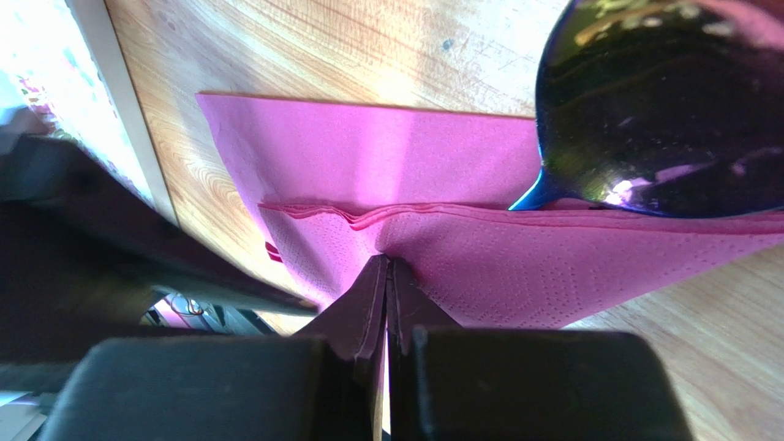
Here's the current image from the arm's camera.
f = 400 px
Operator: Tell me the distance between the camera and the napkin at (369, 181). Report lengths in inches. A rough figure will do.
Robot: 5
